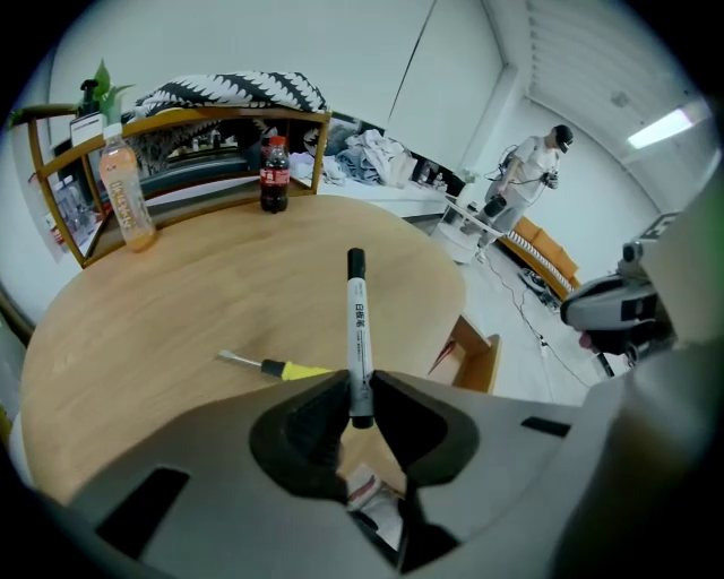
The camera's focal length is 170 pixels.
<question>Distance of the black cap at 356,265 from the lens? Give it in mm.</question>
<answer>145 mm.</answer>
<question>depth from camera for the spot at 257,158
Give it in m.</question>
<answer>0.589 m.</answer>
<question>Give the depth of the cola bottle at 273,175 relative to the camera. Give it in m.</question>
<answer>0.281 m.</answer>
